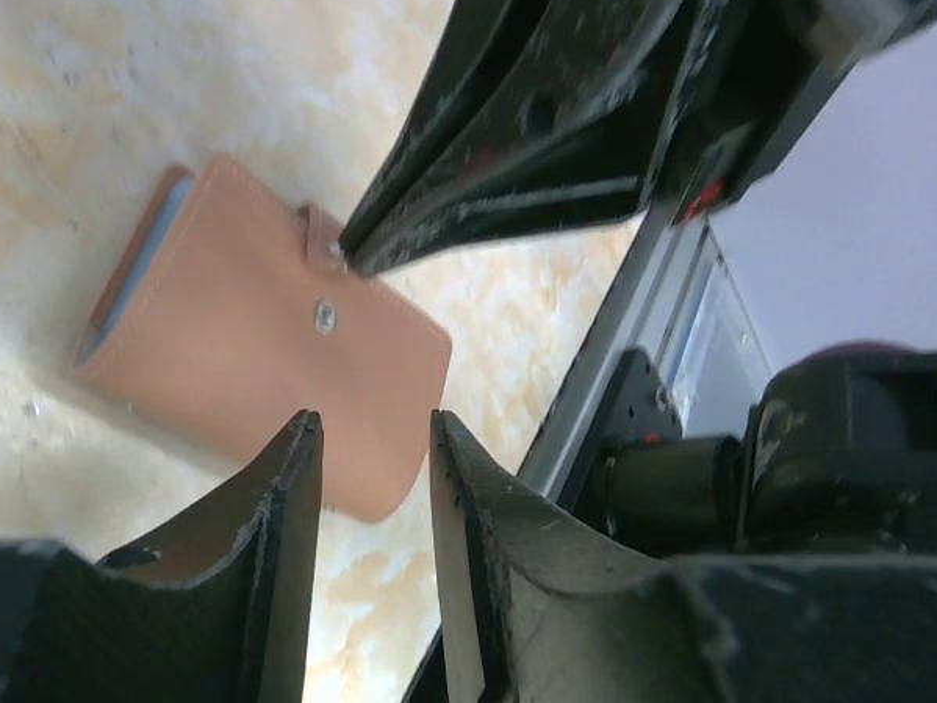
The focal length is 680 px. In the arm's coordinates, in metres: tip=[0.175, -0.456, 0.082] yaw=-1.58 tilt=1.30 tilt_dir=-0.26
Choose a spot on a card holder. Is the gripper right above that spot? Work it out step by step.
Card holder: at (254, 335)
Where the gripper would land: (219, 461)
Error right in the picture ≈ -0.006 m (as if seen from straight overhead; perspective puts the point's pixel right of the landing spot)
Error up in the picture ≈ 0.030 m
Picture right, in the arm's axes = (cos(yaw), sin(yaw)) = (cos(-1.58), sin(-1.58)) = (-0.009, -1.000)
Picture up, in the arm's axes = (-sin(yaw), cos(yaw)) = (1.000, -0.009)
Move = error right · picture right + error up · picture up = -0.006 · (-0.009, -1.000) + 0.030 · (1.000, -0.009) = (0.030, 0.006) m
Target = tip + move = (0.175, -0.456) + (0.030, 0.006) = (0.205, -0.450) m
Length of the move = √(0.030² + 0.006²) = 0.031 m
Lined up (within 0.02 m)? 0.031 ≥ 0.02, so no
